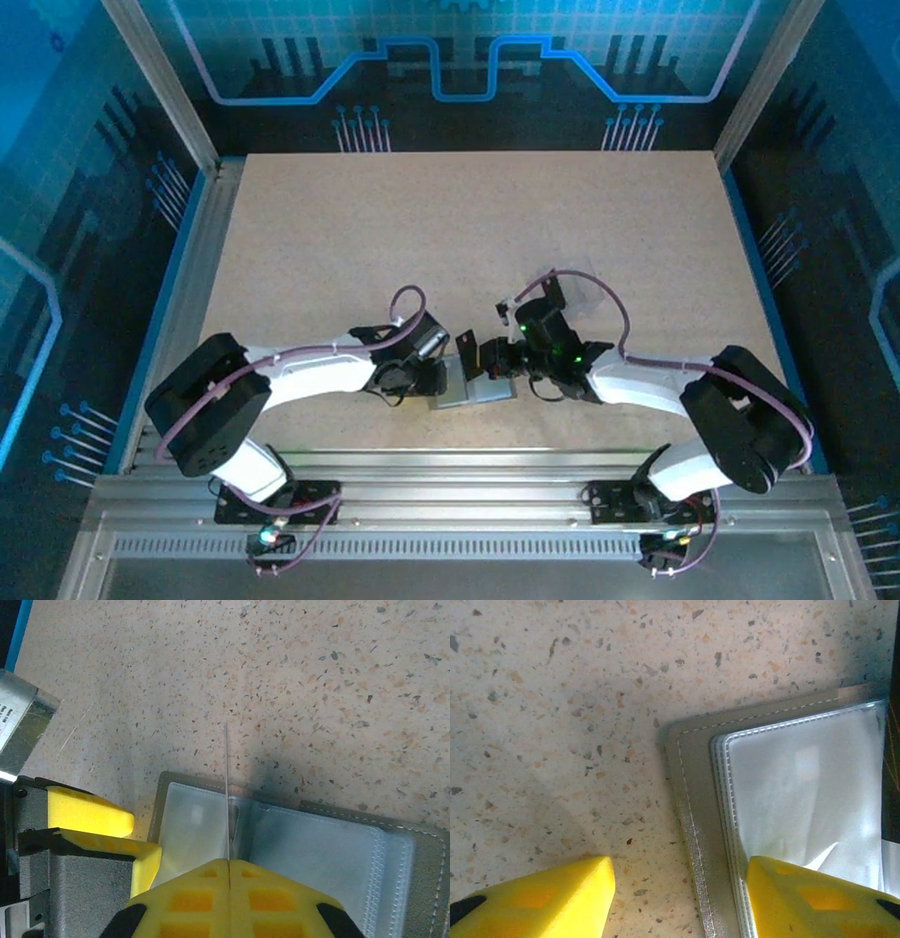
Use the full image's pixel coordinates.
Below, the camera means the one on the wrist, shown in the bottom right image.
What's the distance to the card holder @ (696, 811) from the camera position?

3.5 in.

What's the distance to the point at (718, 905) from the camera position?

3.9 in.

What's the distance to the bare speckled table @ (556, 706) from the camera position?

3.1 in.

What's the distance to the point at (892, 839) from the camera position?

3.9 in.

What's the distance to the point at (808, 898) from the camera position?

2.7 in.

